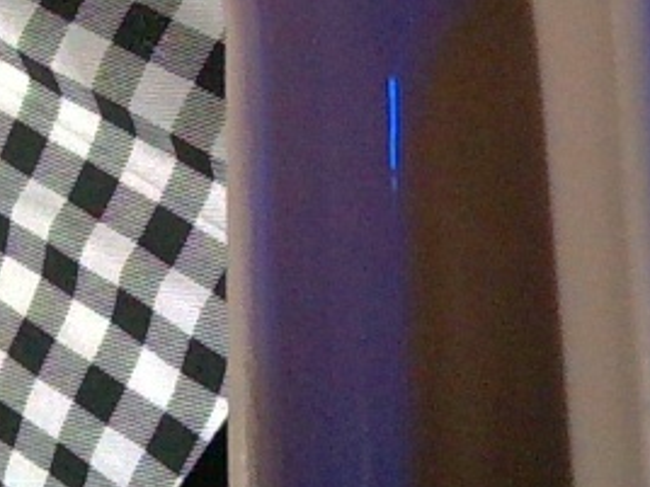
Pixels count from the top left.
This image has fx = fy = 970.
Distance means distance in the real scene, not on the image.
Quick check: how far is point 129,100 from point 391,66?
13.6cm
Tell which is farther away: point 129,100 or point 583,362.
point 129,100
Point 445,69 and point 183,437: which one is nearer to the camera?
point 445,69
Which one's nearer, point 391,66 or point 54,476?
point 391,66
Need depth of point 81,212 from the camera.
21.8cm
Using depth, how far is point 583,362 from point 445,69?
2.6cm
